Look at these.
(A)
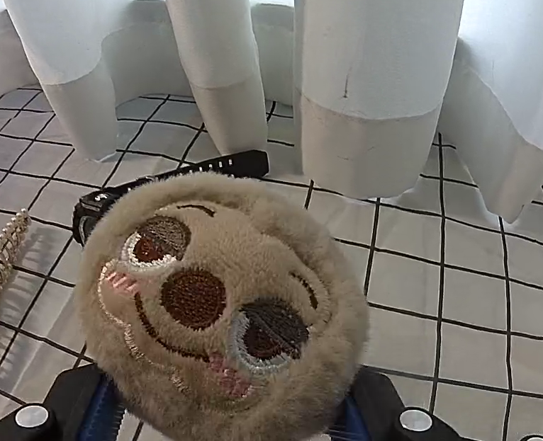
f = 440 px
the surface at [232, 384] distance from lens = 8.0 cm
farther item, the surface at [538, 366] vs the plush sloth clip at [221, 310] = the surface at [538, 366]
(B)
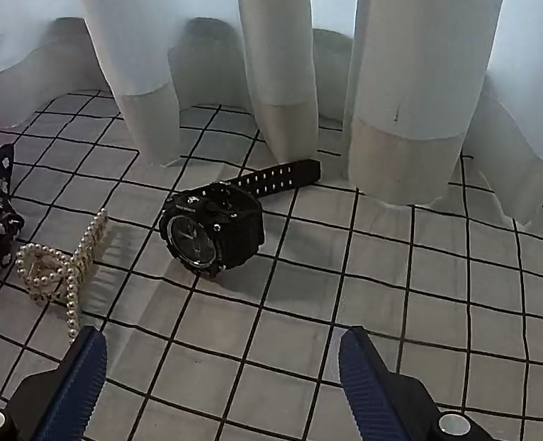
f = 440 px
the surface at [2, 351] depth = 24.4 cm
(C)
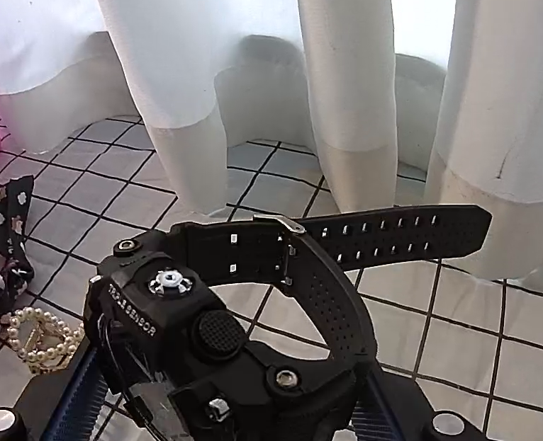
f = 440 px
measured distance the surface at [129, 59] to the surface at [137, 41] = 1.4 cm
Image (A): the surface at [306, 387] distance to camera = 8.2 cm
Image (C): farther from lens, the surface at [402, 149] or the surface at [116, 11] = the surface at [402, 149]
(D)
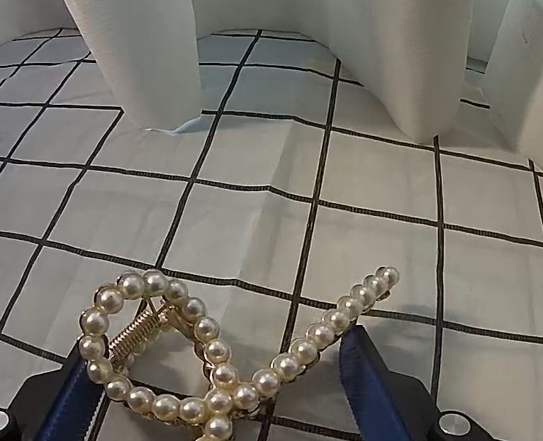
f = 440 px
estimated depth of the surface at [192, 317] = 11.4 cm
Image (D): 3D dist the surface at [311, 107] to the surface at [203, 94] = 4.9 cm
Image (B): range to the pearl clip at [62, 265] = 26.1 cm
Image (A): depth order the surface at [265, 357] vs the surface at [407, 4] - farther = the surface at [407, 4]
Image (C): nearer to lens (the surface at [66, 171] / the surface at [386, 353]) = the surface at [386, 353]
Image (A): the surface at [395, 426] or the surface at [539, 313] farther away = the surface at [539, 313]
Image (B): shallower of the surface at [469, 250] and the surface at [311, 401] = the surface at [311, 401]
